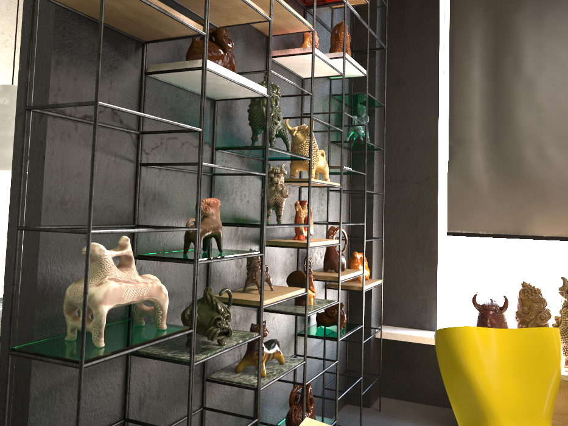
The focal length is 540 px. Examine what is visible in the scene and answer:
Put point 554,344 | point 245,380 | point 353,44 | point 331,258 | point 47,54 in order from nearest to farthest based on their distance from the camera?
point 47,54 < point 245,380 < point 554,344 < point 331,258 < point 353,44

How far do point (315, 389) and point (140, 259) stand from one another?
6.81 feet

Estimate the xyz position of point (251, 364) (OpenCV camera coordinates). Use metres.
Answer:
(-0.14, 0.68, 2.47)

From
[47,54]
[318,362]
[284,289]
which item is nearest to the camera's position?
[47,54]

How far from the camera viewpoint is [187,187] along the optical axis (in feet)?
7.32

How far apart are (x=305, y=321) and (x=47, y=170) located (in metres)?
1.55

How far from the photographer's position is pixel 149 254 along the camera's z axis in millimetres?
1996

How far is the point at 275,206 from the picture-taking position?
99.0 inches

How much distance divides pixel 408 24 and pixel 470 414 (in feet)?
9.83

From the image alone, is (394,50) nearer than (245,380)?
No

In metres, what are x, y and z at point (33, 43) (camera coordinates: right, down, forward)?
(-0.76, -0.51, 1.59)

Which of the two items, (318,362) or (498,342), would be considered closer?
(498,342)

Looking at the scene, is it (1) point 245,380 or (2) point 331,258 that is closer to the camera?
(1) point 245,380

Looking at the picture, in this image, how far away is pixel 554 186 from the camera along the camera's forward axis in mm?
3875

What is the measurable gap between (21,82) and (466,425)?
2.56 metres

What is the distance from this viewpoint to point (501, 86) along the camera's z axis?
4.03 m

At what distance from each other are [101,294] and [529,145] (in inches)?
135

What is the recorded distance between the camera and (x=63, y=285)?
5.45ft

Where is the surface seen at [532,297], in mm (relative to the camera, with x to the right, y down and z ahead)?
(1522, 513, 3352)

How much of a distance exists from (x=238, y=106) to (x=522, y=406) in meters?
2.05

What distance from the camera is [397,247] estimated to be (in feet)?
14.4

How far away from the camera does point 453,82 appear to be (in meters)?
4.20

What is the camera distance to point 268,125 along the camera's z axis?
2.29 metres
